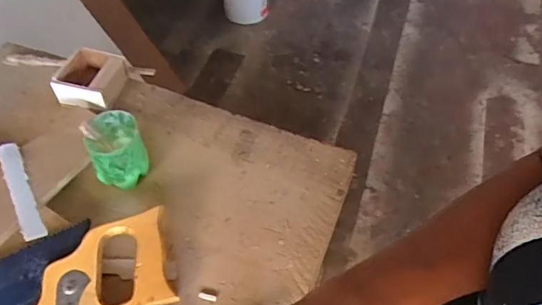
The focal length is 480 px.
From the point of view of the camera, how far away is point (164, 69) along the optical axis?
6.189ft

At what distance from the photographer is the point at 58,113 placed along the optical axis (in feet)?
2.057

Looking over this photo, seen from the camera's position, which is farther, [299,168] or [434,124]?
[434,124]

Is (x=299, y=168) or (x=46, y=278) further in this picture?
(x=299, y=168)

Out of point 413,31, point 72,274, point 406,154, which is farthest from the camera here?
point 413,31

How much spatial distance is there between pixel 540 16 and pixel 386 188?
1.327 m

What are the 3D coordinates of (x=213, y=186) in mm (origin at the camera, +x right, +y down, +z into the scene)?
(-66, 40, 553)

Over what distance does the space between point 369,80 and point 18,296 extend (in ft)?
5.595

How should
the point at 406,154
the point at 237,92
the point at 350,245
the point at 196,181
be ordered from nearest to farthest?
the point at 196,181 < the point at 350,245 < the point at 406,154 < the point at 237,92

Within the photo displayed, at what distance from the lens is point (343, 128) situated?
169.3 cm

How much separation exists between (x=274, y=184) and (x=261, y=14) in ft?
6.667

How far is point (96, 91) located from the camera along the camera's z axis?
1.954 ft

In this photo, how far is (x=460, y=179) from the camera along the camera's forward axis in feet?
5.108

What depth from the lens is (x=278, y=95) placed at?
1864 millimetres

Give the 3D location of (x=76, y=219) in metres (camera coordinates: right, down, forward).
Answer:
(-0.216, 0.075, 0.535)

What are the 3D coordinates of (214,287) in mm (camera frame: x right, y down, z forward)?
(-55, 133, 472)

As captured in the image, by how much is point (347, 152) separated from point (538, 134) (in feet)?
4.463

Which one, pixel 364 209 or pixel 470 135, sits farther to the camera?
pixel 470 135

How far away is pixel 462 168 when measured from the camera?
62.13 inches

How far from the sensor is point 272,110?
1.769 m

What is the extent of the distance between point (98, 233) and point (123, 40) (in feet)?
4.746

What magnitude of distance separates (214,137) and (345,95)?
4.347ft

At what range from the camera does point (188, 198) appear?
0.542 metres
